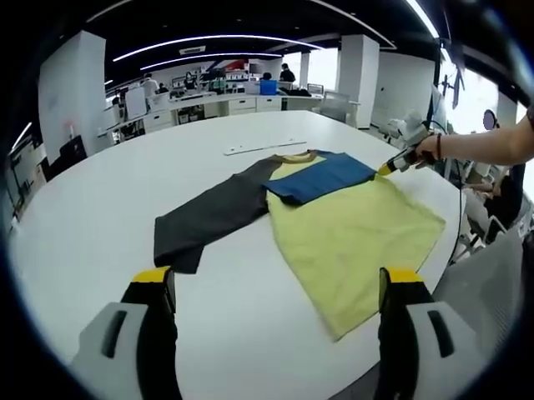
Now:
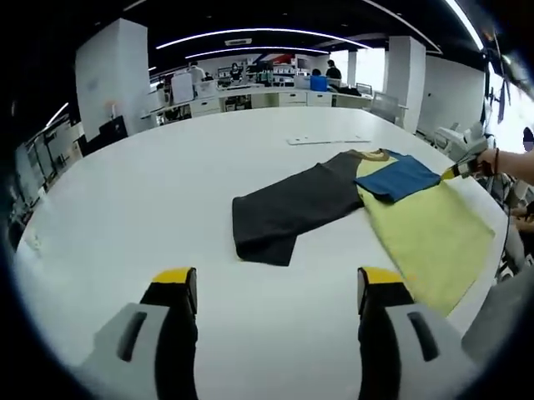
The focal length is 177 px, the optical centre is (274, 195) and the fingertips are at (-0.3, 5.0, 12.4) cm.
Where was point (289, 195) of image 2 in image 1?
[201, 208]
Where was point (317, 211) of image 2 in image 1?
[222, 221]
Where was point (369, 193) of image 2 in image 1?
[277, 197]
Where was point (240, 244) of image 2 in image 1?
[157, 258]
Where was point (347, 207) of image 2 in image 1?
[253, 213]
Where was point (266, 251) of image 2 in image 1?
[179, 261]
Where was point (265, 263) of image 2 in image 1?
[178, 273]
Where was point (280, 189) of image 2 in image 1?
[195, 204]
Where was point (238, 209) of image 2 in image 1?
[158, 227]
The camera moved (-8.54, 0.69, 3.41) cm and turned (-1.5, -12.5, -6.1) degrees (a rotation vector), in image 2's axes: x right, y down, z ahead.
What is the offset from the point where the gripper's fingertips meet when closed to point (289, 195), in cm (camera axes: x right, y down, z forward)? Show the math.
Match in image 1: (201, 208)
Lens distortion: too large to triangulate
Depth by eye ≈ 28.9 cm
Right of the camera = (x - centre x) · depth / focal length = (289 - 274) · 28.9 / 177 = 2.4 cm
Down from the camera = (y - centre y) · depth / focal length = (195 - 195) · 28.9 / 177 = 0.0 cm
Offset = (right, down, depth) - fingertips = (2.4, 0.0, 28.9) - (-0.3, 5.0, 12.4) = (2.7, -5.0, 16.5) cm
Between the fingers? no
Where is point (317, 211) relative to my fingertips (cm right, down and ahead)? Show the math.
Match in image 1: (222, 221)
Lens distortion: small
Without the rotation = (222, 221) rotated by (1.5, 12.5, 6.1) degrees = (260, 212)
Disparity in x = 260 - 317 = -57 px
Pixels from centre = 260 - 274 = -14 px
Depth = (focal length · move right - pixels from centre · move ahead) / disparity = (177 · (-8.54) - (-14) · 3.41) / (-57) = (-1511.58 - (-47.74)) / (-57) = -1463.84 / (-57) = 25.7 cm
Right of the camera = (x - centre x) · depth / focal length = (317 - 274) · 25.7 / 177 = 6.2 cm
Down from the camera = (y - centre y) · depth / focal length = (211 - 195) · 25.7 / 177 = 2.3 cm
Offset = (right, down, depth) - fingertips = (6.2, 2.3, 25.7) - (-0.3, 5.0, 12.4) = (6.5, -2.7, 13.3) cm
Between the fingers? no
